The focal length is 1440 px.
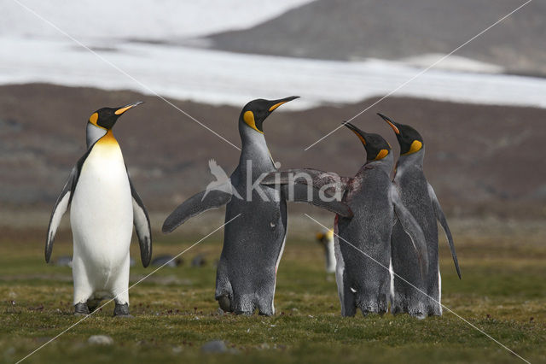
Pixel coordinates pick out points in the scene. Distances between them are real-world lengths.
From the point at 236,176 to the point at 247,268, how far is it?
147cm

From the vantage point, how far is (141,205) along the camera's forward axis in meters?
20.5

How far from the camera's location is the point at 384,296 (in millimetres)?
19594

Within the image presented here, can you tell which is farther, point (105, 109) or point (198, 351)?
point (105, 109)

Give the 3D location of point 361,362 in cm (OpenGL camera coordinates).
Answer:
(75, -154, -1223)

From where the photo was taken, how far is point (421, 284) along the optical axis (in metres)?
20.5

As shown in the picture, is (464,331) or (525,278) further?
(525,278)

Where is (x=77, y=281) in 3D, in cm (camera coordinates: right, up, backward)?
(-264, -134, -1939)

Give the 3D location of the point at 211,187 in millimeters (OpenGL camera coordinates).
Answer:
(-867, -78, -20141)

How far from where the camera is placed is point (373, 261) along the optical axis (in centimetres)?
1941

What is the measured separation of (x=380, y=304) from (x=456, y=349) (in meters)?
5.02

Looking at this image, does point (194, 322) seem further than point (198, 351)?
Yes

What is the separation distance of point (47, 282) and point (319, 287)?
753 centimetres

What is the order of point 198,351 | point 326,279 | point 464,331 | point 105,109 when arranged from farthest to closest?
point 326,279
point 105,109
point 464,331
point 198,351

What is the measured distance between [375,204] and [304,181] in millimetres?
1063

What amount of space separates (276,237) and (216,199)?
1.05 metres

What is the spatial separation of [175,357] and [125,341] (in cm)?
228

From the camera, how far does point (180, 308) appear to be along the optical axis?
27.2 meters

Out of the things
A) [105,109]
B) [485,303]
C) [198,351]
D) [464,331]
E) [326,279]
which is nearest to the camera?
[198,351]

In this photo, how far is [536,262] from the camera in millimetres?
73500

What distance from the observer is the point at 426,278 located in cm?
2047

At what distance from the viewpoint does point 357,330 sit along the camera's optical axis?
16406 millimetres

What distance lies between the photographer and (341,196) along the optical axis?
20.2 meters
